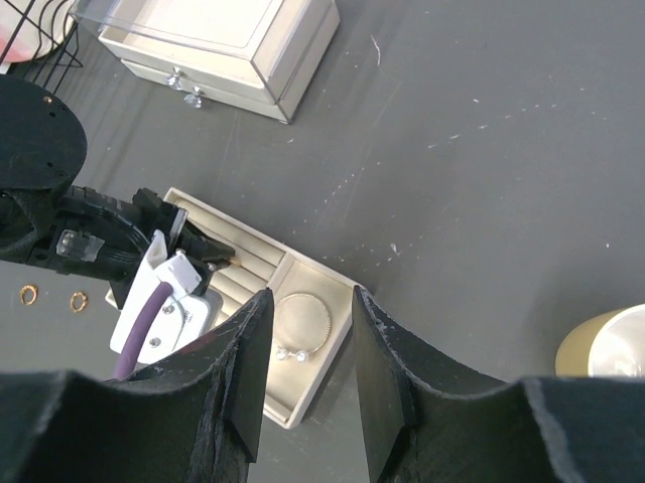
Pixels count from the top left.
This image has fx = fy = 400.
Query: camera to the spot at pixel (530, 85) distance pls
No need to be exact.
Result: roughly 36 cm
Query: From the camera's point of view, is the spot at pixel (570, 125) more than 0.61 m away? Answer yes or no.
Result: no
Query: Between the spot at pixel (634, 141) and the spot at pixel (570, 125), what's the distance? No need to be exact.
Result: roughly 5 cm
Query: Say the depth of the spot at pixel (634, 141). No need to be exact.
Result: roughly 33 cm
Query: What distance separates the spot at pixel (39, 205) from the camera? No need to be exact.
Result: roughly 19 cm
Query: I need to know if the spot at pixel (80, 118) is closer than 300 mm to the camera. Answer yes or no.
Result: no
